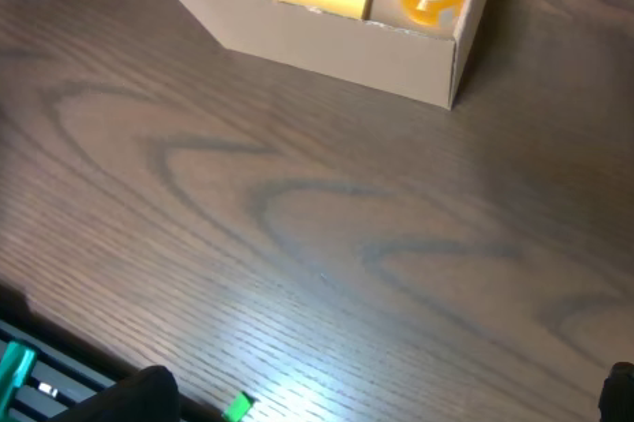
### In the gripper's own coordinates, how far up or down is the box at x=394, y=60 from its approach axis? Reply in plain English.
The gripper's vertical error to the box at x=394, y=60, expressed in its own frame, is 5.7cm up.

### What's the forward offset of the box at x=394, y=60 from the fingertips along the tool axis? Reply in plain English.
Along where the gripper points, the separation between its tips and the box at x=394, y=60 is 22.8cm.

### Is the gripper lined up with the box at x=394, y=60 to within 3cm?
No

